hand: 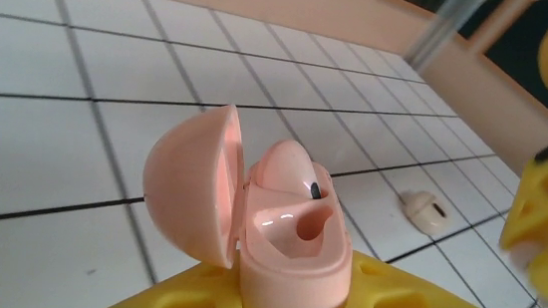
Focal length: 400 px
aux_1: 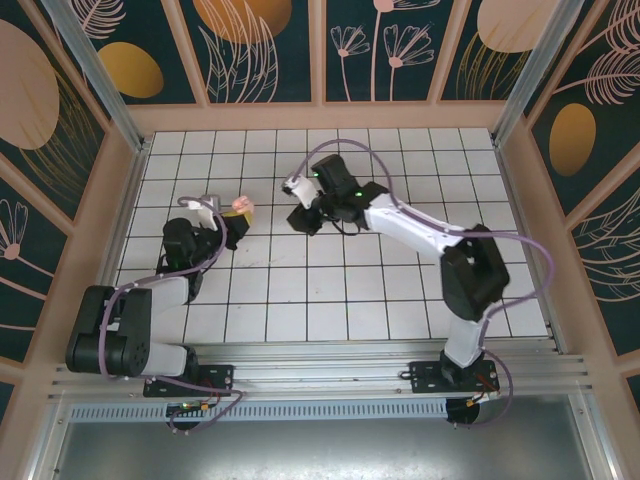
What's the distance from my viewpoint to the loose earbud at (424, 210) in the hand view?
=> Around 16 inches.
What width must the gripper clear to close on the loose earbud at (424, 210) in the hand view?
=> Around 2 inches.
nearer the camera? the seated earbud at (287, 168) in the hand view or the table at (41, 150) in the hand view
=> The seated earbud.
